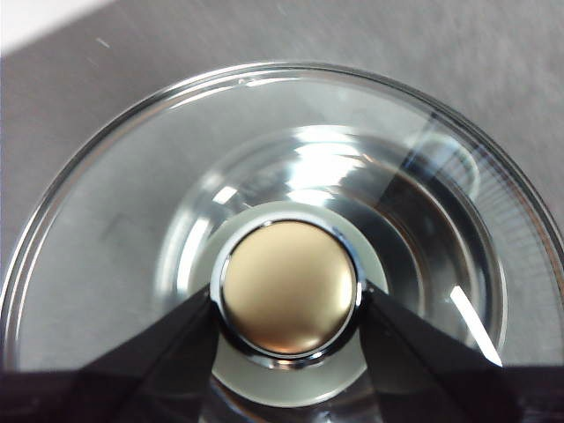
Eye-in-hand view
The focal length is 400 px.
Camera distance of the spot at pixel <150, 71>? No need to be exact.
~49 centimeters
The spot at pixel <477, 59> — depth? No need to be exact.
~52 centimeters
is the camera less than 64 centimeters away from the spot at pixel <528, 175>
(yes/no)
yes
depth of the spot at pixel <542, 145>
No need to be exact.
~48 centimeters
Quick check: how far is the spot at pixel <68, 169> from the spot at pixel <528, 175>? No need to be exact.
~48 centimeters
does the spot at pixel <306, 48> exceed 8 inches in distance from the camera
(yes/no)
yes
